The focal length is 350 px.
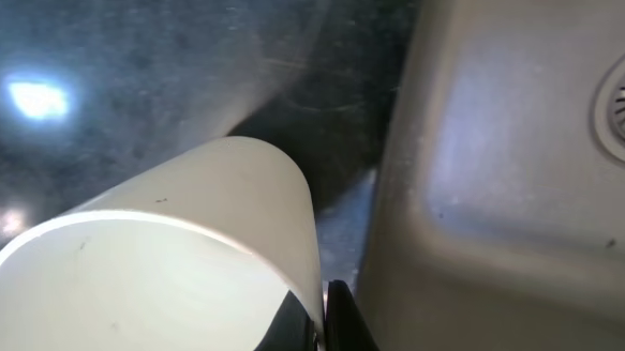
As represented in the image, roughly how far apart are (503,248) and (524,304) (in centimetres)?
3.0

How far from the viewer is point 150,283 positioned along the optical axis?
0.105 meters

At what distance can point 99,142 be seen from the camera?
0.559ft

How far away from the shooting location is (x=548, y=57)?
0.378 feet

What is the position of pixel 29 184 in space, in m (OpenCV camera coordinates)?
(-0.153, 0.005, 0.192)

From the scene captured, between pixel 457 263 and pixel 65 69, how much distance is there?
194mm

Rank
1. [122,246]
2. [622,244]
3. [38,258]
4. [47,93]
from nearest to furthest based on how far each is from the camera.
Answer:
[38,258], [122,246], [622,244], [47,93]

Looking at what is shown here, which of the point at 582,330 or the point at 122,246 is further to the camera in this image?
the point at 582,330

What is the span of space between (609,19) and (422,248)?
0.103 metres

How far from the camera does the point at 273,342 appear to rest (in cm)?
6.7

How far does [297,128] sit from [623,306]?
0.153 metres

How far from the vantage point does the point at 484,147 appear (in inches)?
5.13

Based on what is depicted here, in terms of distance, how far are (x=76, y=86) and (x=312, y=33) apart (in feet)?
0.369

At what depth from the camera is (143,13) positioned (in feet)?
0.461

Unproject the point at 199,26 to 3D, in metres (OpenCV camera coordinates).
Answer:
(-0.044, -0.059, 0.137)

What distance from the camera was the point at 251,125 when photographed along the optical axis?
0.488ft

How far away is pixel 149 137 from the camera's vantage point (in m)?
0.162

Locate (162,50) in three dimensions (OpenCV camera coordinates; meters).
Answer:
(-0.062, -0.051, 0.145)

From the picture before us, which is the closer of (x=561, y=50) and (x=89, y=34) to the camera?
(x=561, y=50)

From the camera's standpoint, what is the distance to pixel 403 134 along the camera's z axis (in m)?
0.136

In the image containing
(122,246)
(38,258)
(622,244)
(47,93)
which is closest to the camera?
(38,258)
